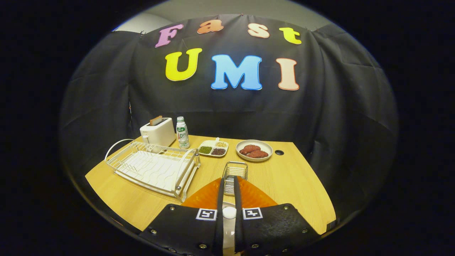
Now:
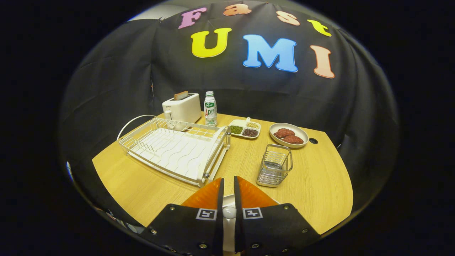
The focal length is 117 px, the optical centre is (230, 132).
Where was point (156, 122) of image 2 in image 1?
[136, 146]
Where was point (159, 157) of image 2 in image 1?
[142, 176]
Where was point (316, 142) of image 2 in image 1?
[282, 153]
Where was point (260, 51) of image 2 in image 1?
[226, 72]
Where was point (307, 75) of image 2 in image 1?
[271, 90]
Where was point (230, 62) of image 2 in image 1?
[200, 85]
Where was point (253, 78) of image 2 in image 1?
[221, 99]
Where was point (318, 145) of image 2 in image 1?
[284, 156]
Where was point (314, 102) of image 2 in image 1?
[279, 116]
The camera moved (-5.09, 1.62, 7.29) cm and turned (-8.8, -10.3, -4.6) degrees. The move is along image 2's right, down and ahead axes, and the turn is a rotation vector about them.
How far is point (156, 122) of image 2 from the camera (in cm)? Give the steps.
In image 1: (136, 146)
Lens distortion: too large to triangulate
Depth by eye ~ 51.9 cm
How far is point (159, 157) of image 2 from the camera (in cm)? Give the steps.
In image 1: (142, 176)
Lens distortion: too large to triangulate
Depth by eye ~ 35.3 cm
